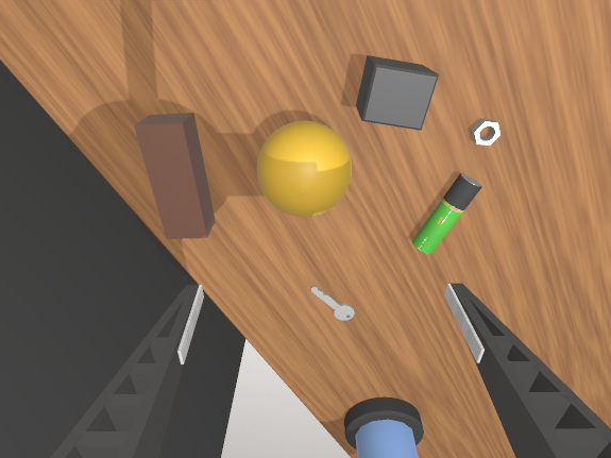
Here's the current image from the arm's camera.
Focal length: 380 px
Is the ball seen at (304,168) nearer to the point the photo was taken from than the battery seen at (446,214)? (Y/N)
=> Y.
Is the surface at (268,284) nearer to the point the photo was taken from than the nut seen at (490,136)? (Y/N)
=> N.
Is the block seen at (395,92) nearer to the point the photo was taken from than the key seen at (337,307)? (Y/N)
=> Y.
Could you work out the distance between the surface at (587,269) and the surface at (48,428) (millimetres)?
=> My estimate is 674 millimetres.
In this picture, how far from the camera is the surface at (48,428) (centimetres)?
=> Maybe 51.5 centimetres.
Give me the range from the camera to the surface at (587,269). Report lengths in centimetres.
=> Roughly 33.2 centimetres from the viewpoint.
